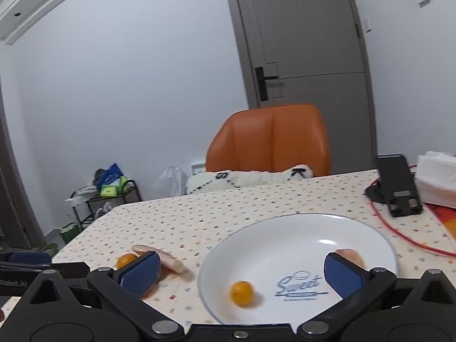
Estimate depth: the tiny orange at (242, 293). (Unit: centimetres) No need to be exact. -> 24 centimetres.
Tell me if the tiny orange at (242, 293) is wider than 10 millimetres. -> Yes.
